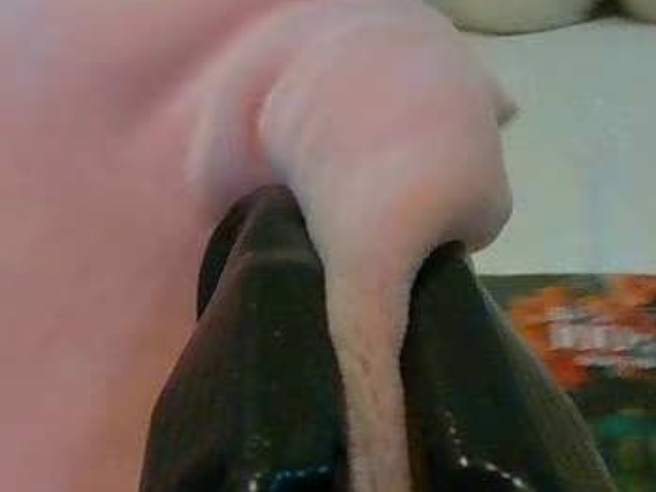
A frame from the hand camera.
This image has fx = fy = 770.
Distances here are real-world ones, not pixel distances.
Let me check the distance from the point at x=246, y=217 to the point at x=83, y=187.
about 2.8 cm
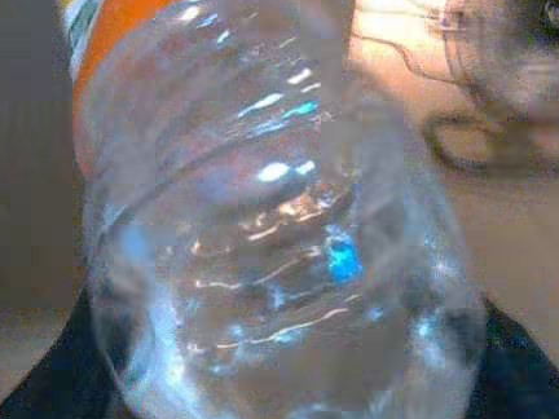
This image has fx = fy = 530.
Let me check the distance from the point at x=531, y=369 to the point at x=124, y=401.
about 5.2 cm
